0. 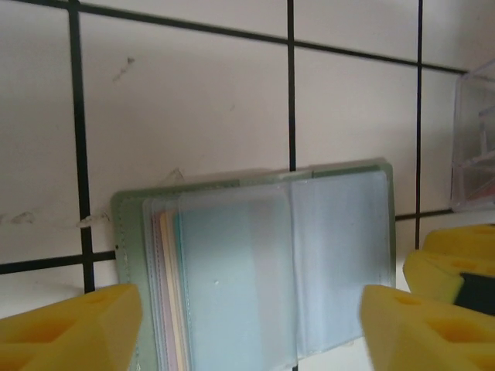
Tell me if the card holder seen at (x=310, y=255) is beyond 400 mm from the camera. No.
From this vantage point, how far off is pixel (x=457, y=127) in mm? About 215 mm.
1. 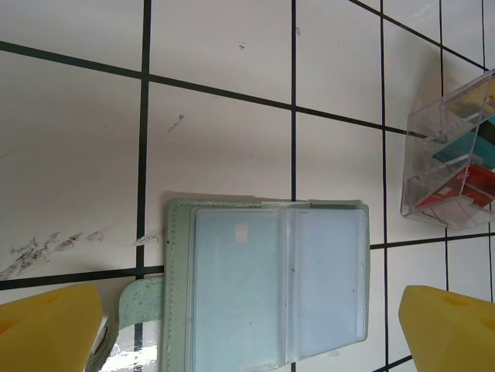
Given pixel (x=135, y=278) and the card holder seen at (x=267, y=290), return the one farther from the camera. The card holder seen at (x=267, y=290).
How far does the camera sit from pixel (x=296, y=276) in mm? About 201 mm.
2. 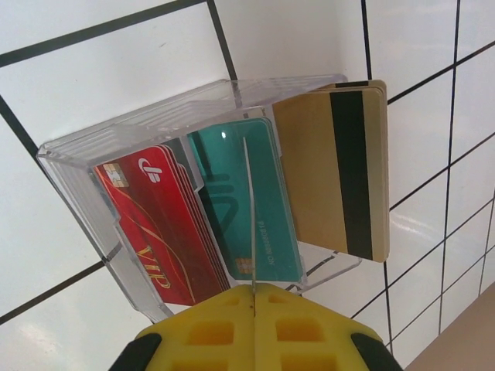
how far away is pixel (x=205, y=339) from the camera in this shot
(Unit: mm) About 72 mm.
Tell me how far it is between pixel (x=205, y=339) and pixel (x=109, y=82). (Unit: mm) About 116 mm.
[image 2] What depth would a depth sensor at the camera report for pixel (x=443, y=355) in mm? About 469 mm.
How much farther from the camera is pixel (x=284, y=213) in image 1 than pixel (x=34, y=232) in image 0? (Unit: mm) 82 mm.
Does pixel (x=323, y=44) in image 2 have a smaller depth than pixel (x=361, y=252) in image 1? Yes.
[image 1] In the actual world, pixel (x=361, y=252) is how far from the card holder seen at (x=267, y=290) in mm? About 89 mm.
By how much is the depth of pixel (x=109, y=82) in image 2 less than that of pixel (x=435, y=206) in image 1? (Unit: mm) 120 mm.
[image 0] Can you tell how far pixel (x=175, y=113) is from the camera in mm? About 136 mm.
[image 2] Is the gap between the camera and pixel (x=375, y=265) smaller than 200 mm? No.
